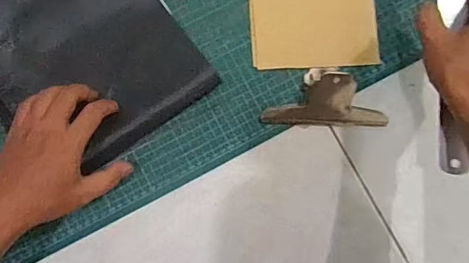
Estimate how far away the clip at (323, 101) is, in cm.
50.4
